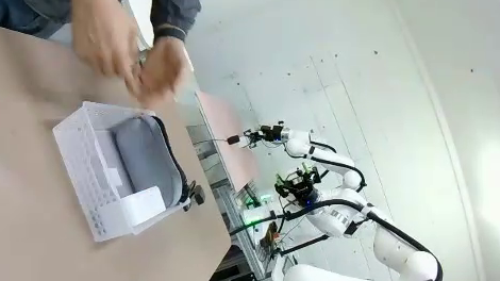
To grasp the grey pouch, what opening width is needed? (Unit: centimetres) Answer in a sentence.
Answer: The real width of the grey pouch is roughly 10.1cm.
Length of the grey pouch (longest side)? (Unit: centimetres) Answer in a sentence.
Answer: The longest measurement of the grey pouch is around 18.6cm.
